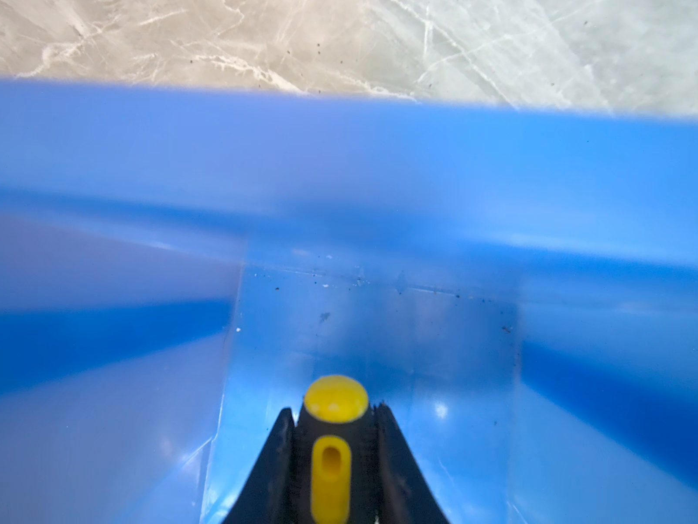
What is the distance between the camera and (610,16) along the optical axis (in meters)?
0.137

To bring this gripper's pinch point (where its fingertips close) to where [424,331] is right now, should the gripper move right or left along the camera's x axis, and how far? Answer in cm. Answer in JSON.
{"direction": "right", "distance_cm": 3.8}

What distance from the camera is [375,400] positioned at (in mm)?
129

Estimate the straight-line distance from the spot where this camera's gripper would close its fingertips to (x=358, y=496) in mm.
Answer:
28

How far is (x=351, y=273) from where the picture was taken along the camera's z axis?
0.134m

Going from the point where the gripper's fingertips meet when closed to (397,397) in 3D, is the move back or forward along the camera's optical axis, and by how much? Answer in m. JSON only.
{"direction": "forward", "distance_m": 0.033}

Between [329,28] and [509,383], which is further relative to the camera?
[329,28]

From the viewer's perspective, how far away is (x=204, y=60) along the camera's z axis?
15.1cm

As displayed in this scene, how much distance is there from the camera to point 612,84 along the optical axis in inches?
5.31

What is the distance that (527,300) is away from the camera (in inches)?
5.05

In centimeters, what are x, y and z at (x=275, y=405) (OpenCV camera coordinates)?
(-3.3, 6.0, 13.2)

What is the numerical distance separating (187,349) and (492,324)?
140mm

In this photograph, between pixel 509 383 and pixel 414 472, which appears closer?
pixel 414 472

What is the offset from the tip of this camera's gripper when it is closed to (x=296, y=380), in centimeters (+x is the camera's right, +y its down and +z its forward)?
(-1.8, 0.1, 3.6)

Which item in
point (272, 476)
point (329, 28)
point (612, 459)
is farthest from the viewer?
point (329, 28)

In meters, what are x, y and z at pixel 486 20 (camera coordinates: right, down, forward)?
(0.066, -0.109, 0.141)

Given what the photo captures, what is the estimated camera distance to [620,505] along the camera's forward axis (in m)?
0.122

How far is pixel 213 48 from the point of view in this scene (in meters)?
0.151

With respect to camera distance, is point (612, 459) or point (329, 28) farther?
point (329, 28)

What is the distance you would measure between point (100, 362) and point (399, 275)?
5.98 inches

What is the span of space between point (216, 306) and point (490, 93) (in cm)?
16.0

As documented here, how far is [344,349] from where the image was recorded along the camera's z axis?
0.431 feet

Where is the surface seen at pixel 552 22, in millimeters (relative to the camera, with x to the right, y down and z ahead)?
(95, -105, 139)

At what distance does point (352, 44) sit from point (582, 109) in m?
0.110

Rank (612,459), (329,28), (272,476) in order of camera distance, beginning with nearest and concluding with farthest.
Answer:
(272,476), (612,459), (329,28)

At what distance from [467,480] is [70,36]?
11.59 inches
